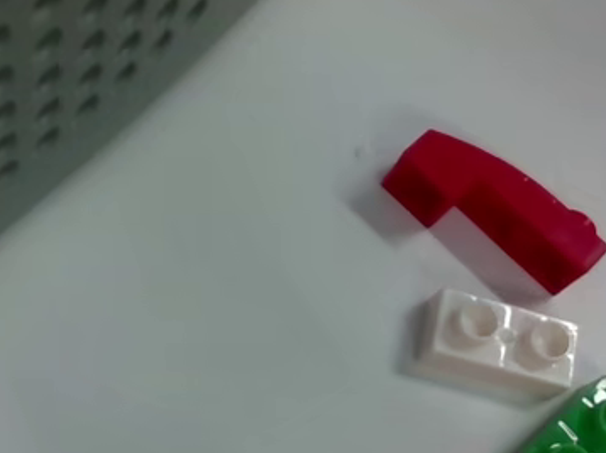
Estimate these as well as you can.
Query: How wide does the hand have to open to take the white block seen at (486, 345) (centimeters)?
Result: about 1.9 cm
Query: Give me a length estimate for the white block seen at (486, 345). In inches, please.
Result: about 1.3 in
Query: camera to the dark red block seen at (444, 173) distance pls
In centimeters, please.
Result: about 23.0 cm
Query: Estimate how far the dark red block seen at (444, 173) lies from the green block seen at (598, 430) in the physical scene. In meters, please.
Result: about 0.065 m
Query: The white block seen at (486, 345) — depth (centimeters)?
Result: about 22.4 cm
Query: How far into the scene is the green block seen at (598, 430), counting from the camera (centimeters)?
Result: about 22.2 cm
